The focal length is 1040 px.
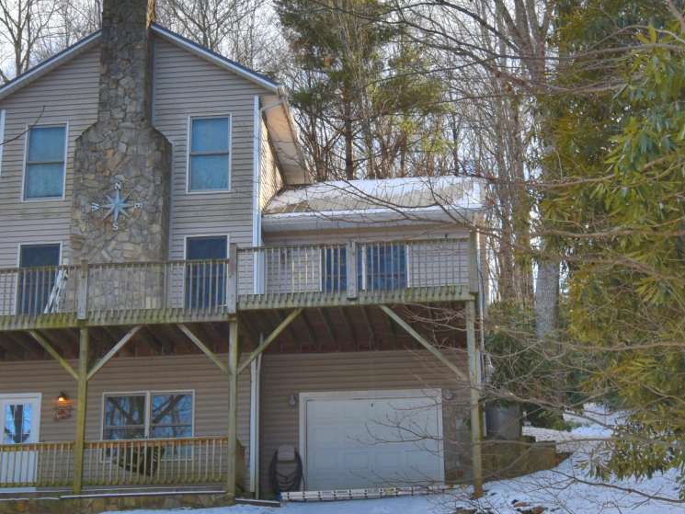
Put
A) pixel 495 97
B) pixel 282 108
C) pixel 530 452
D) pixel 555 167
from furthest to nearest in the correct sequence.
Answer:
1. pixel 282 108
2. pixel 530 452
3. pixel 555 167
4. pixel 495 97

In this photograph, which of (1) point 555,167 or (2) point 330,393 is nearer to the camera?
(1) point 555,167

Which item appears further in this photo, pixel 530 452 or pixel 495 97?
pixel 530 452

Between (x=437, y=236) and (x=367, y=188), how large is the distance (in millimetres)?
2809

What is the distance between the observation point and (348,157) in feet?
85.1

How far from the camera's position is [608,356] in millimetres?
7603

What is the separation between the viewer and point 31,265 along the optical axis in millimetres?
18000

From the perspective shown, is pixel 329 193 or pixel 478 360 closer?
pixel 478 360

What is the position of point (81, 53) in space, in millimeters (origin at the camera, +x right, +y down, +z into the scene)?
(-4717, -3673, 18754)

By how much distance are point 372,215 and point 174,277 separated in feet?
11.0

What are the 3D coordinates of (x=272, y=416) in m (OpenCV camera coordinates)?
(-1.18, 2.69, 17.67)

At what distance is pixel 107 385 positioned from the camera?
17.8 metres

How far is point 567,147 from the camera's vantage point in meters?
8.33

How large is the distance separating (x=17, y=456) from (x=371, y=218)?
6804mm

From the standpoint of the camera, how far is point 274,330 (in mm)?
15733

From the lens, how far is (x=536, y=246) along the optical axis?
8.56 meters

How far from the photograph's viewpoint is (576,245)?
27.5 ft

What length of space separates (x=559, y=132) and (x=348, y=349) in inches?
383

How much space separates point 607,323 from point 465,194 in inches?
354

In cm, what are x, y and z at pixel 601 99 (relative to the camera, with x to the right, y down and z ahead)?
(203, -123, 821)

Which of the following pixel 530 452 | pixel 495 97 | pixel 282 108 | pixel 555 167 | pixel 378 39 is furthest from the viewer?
pixel 282 108

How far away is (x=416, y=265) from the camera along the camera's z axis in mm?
16165

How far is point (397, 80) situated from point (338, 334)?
8100 mm
